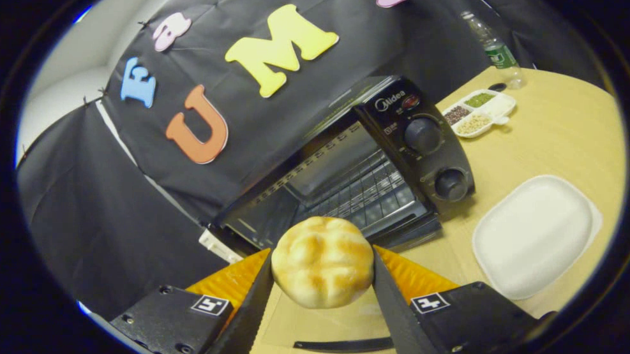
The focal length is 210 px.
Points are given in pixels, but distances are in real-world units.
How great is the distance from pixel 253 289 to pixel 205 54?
2.908ft

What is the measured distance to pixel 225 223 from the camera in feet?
0.916

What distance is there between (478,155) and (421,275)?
0.953 ft

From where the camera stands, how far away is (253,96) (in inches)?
25.52

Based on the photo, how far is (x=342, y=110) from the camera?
0.174 metres

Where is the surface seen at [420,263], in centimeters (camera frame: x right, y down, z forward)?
(13.3, 12.5, 21.1)

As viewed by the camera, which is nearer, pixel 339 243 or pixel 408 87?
pixel 339 243

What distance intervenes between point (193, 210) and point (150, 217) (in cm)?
26.2

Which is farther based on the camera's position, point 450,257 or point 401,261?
point 450,257

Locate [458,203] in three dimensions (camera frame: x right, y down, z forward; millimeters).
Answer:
(203, 45, 235)

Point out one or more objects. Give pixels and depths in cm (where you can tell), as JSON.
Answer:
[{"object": "electric oven", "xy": [350, 172]}, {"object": "round golden bread roll", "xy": [323, 262], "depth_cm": 11.5}, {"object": "bench", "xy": [554, 127]}]

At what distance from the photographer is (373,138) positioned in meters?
0.181

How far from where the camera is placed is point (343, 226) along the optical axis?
0.453ft

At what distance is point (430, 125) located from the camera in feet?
0.541

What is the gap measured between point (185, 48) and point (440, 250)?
107.6 centimetres

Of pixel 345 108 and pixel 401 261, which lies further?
pixel 345 108

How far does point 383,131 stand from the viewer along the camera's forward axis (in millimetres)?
175

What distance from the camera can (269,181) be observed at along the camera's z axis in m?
0.222
